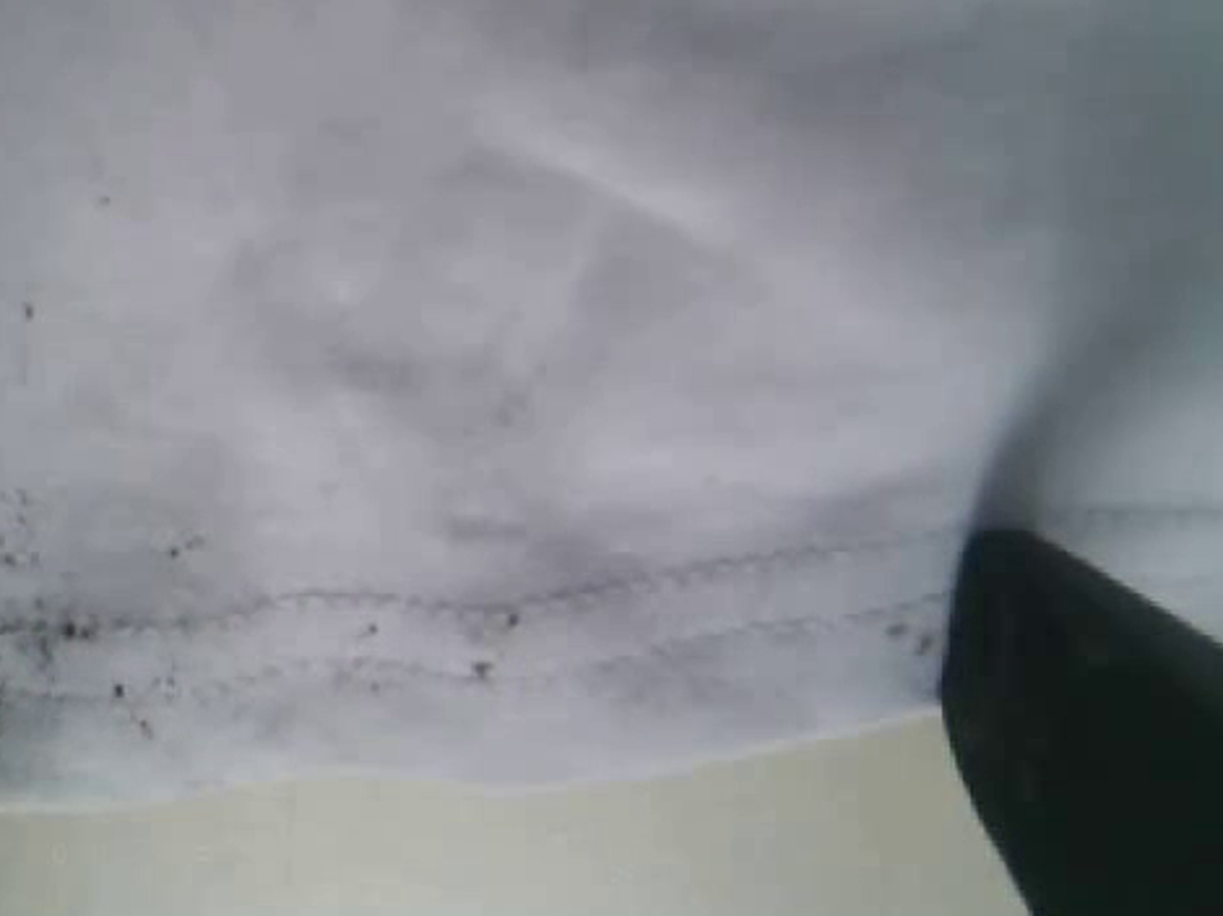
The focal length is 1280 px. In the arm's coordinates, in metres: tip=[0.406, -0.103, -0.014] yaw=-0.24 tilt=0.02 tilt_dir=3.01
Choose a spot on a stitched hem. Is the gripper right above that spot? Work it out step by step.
Stitched hem: at (446, 636)
Going straight down, the gripper lands at: (455, 590)
Error right in the image: about -0.001 m
Error up in the image: about -0.005 m
Image right, in the arm's axes = (cos(yaw), sin(yaw)) = (cos(-0.24), sin(-0.24)) = (0.971, -0.238)
Image up, in the arm's axes = (-sin(yaw), cos(yaw)) = (0.238, 0.971)
Move = error right * image right + error up * image up = -0.001 * (0.971, -0.238) + (-0.005) * (0.238, 0.971) = (-0.002, -0.005) m
Target = tip + move = (0.406, -0.103) + (-0.002, -0.005) = (0.404, -0.108) m
Distance to move = sqrt((-0.002)^2 + (-0.005)^2) = 0.005 m
Lined up (within 0.02 m)? 0.005 < 0.02, so yes
